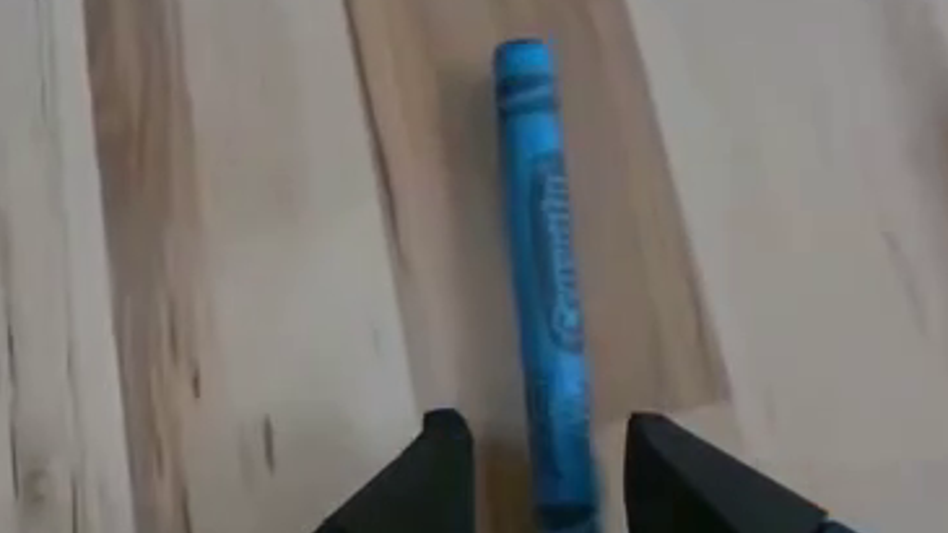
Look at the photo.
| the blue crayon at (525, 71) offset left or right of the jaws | left 0.004m |
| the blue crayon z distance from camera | 0.121m |
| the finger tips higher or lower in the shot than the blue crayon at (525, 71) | lower |
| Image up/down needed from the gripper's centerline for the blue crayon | up |
